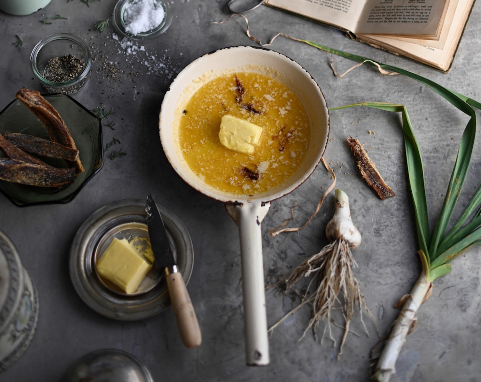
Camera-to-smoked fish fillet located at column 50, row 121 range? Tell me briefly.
About 654 mm.
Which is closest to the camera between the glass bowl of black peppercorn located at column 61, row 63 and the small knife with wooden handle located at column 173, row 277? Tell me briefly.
The small knife with wooden handle is closest.
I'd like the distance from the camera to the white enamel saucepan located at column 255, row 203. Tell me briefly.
That's 648 mm.
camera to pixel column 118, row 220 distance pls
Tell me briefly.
It's about 687 mm away.
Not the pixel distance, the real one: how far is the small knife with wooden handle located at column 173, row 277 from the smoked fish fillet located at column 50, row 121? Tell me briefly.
Somewhere around 218 mm.
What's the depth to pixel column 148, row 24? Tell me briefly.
That's 749 mm.
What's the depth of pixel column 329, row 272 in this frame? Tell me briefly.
Close to 673 mm.
